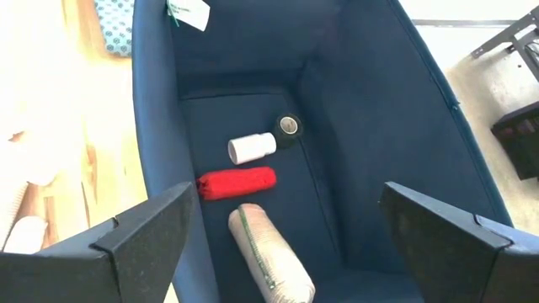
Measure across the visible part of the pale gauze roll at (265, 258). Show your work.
Physical size ~ 5.8 cm
Edge pixels: (248, 268), (289, 246)
Apparent size = sqrt((289 - 248)**2 + (268 - 246)**2) = 47 px
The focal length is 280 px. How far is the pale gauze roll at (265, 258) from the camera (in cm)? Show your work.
Depth = focal length * physical size / apparent size = 280 * 5.8 / 47 = 34.6 cm
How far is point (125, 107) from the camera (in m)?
0.44
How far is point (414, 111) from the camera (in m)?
0.33
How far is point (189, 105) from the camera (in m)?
0.46
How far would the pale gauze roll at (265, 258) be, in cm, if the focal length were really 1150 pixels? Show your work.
Depth = focal length * physical size / apparent size = 1150 * 5.8 / 47 = 141.9 cm
